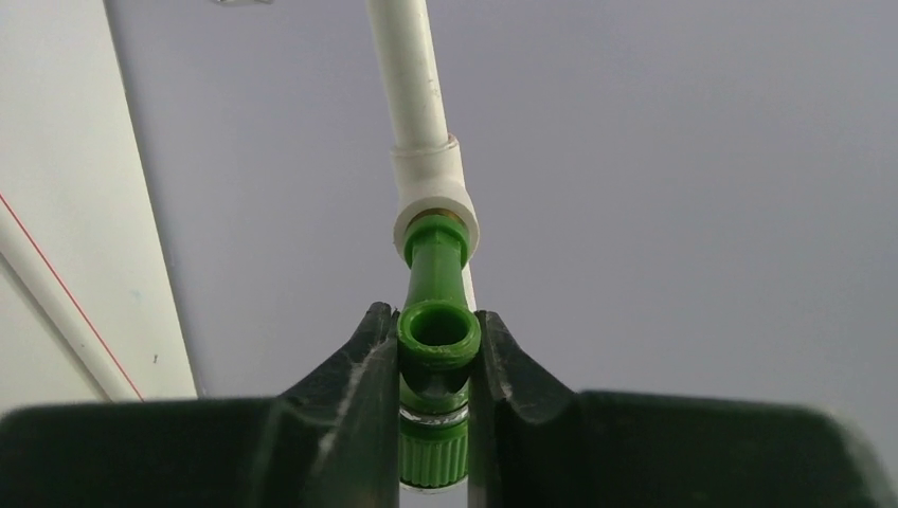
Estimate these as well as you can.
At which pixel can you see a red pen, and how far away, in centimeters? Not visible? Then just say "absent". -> absent
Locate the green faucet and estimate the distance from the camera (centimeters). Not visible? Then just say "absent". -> (435, 265), 16.6 centimeters
